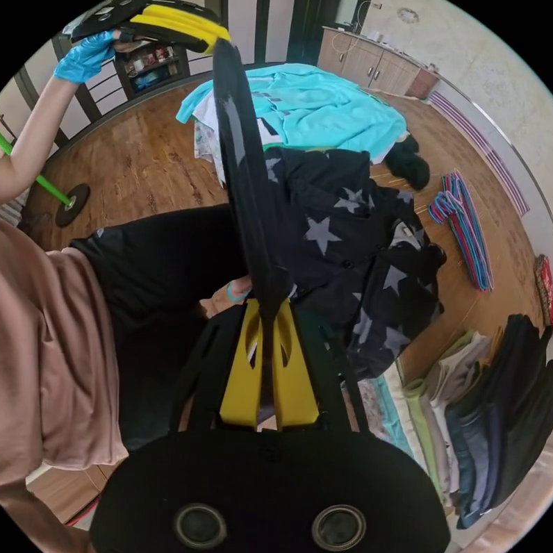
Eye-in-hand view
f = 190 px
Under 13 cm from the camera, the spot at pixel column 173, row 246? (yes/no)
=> No
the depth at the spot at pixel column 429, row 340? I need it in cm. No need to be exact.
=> 39
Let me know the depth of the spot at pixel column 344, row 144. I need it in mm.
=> 456
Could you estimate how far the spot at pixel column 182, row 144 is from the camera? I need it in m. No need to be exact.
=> 1.22
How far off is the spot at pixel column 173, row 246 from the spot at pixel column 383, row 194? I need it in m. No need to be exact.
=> 0.52
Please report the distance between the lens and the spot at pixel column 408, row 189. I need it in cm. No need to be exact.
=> 52
